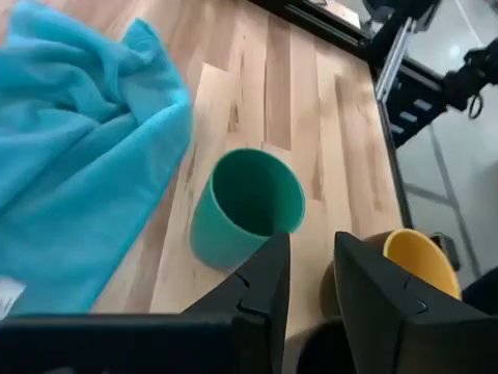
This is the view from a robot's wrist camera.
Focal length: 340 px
Seen from the wrist camera, if the teal cup were carried over to a box held by the gripper, which way would the teal cup move, left or right? Answer: Right
Which direction, left or right, do you sweep the teal cup to get it farther from the gripper, as the camera sees it? Answer: Left
